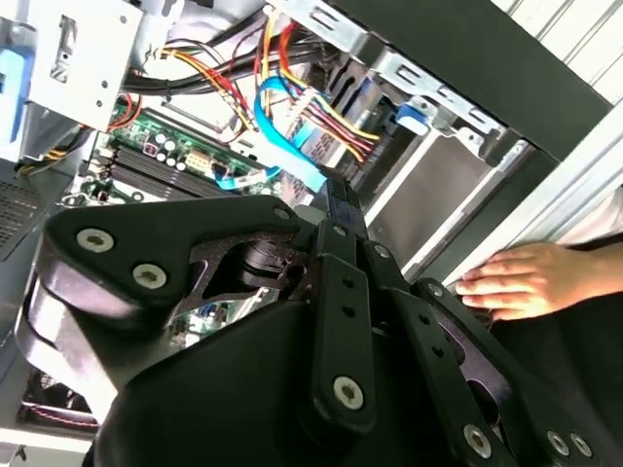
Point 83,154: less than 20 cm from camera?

no

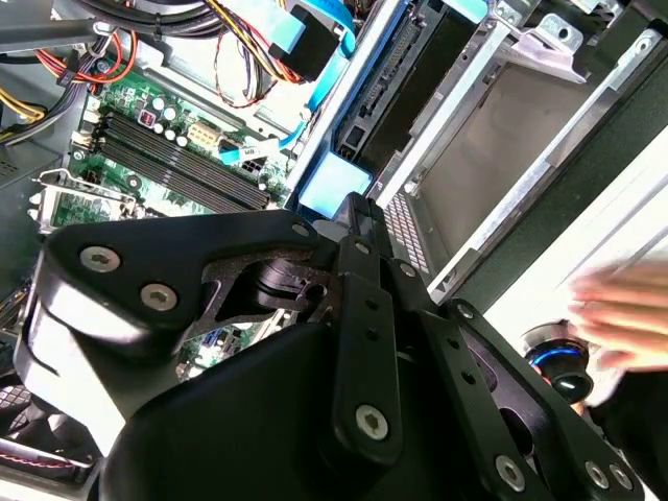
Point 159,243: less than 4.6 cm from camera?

no

